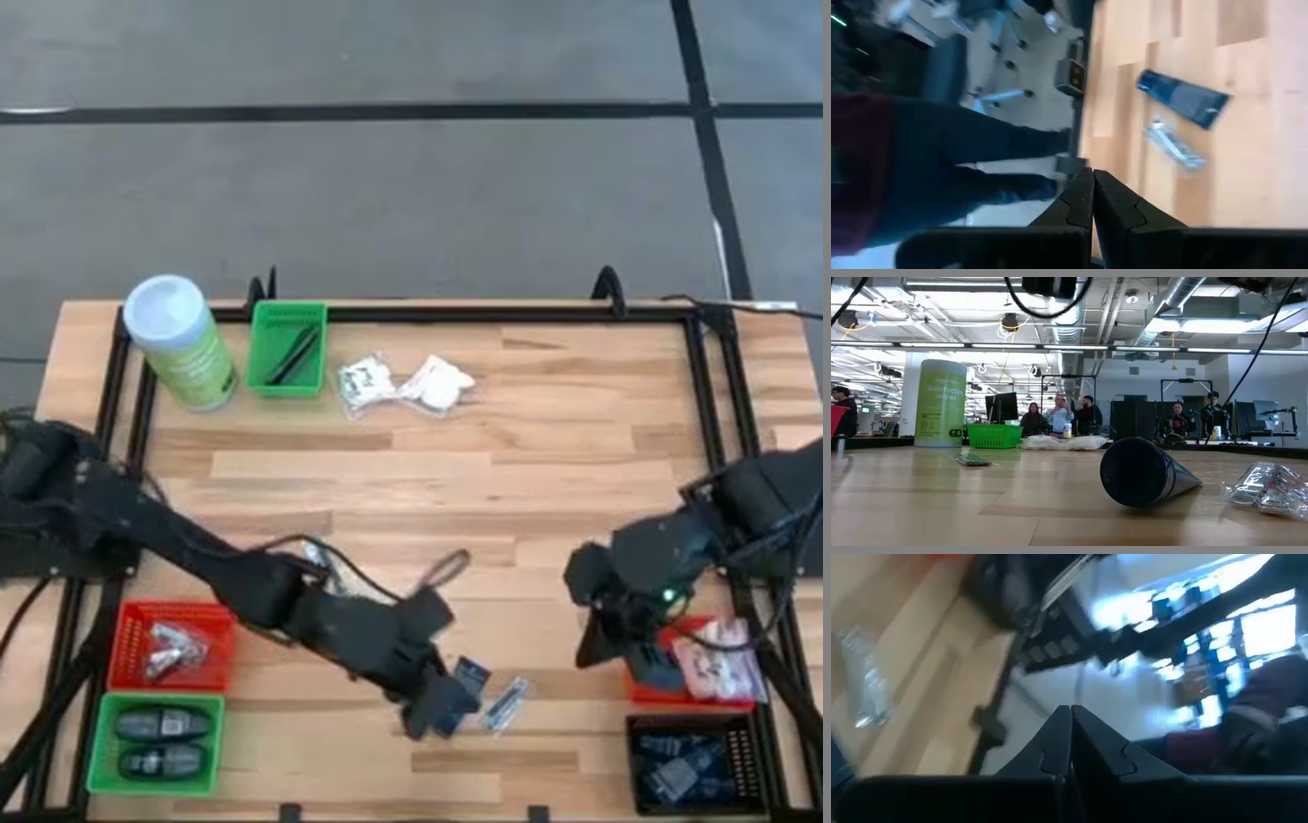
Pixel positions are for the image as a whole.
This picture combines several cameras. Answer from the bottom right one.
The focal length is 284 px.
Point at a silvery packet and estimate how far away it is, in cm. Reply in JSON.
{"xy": [863, 680], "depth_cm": 23.2}
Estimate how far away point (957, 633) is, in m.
0.33
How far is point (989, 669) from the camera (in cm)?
35.9
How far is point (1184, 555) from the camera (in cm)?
384.7
